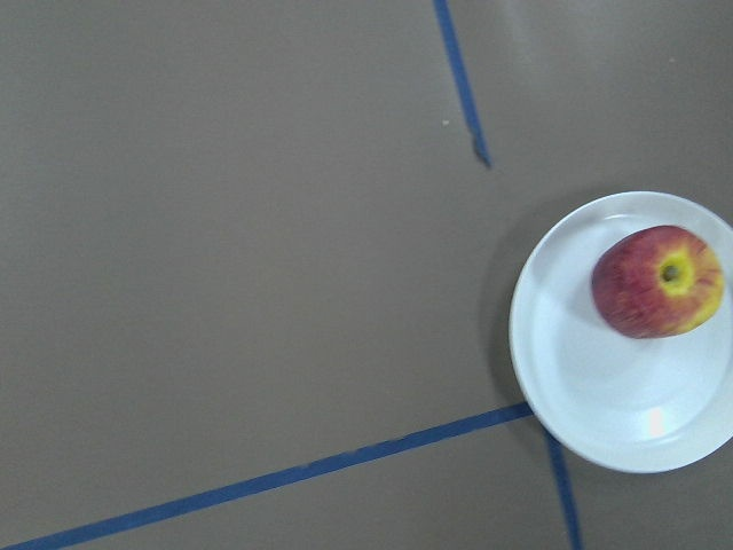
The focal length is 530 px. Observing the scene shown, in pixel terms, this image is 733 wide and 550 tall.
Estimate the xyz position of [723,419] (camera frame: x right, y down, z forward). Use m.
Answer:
(0.249, 0.100, 0.369)

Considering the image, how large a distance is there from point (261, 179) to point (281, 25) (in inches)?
4.81

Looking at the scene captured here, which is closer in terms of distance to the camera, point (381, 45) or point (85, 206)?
point (85, 206)

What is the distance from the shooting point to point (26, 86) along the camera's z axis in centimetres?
39.3

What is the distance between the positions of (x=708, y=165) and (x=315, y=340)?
12.85 inches

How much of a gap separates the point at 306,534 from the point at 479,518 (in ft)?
0.392

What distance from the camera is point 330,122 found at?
1.311 ft

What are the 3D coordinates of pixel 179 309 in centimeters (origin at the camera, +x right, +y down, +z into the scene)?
(-13.3, 2.3, 37.8)

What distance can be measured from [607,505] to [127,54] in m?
0.479

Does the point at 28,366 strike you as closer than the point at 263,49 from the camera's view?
Yes

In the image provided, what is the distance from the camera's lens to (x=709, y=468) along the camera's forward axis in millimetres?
377

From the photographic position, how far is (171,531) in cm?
36.0

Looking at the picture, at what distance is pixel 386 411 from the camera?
374mm

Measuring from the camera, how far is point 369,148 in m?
0.398

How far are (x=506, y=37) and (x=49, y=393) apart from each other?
42.7 cm

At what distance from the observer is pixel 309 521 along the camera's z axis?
363mm

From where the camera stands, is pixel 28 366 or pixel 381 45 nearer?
pixel 28 366

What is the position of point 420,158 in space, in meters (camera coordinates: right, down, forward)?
(0.041, -0.089, 0.399)

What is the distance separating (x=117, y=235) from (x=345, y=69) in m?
0.209

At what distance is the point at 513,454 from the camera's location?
374 mm

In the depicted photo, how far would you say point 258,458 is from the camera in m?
0.368
